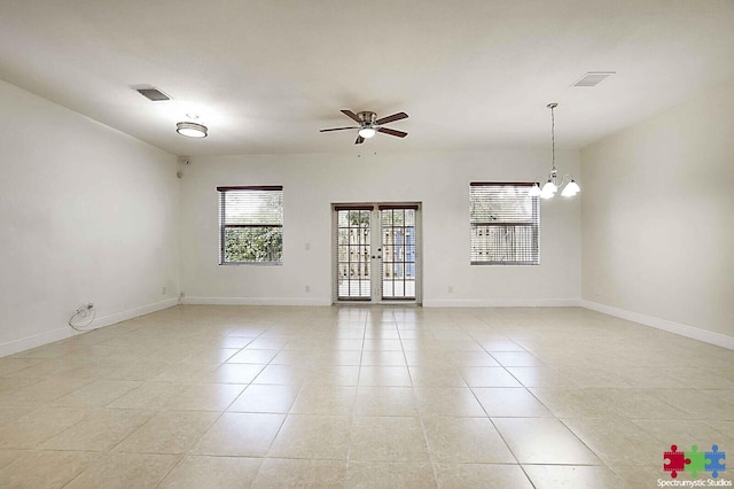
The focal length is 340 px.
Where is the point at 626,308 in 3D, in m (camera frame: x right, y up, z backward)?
(3.98, -0.98, -5.26)

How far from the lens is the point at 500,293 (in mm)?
6422

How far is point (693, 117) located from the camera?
4.15m

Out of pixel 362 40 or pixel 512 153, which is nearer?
pixel 362 40

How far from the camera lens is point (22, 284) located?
381cm

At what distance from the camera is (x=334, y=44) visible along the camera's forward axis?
2.98 meters

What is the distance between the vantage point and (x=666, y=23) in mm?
2686

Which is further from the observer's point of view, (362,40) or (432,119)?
(432,119)

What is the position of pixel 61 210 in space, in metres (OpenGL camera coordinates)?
(-3.83, 0.42, -4.30)

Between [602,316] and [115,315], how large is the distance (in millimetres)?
7551

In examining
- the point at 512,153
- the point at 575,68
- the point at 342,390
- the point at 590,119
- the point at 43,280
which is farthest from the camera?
the point at 512,153

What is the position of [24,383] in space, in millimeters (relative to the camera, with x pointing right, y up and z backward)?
(-2830, -1152, -2836)

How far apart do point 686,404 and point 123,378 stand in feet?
14.4

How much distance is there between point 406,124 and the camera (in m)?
4.98

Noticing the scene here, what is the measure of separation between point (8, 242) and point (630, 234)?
7.97 m

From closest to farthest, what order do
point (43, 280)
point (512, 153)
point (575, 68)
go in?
point (575, 68), point (43, 280), point (512, 153)

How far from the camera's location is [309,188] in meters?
6.63

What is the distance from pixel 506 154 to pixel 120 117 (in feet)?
20.4

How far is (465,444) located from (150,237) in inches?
237

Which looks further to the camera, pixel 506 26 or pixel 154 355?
pixel 154 355

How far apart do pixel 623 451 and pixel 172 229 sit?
279 inches

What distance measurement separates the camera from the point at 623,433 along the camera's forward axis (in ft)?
6.70

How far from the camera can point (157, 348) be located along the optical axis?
3840mm
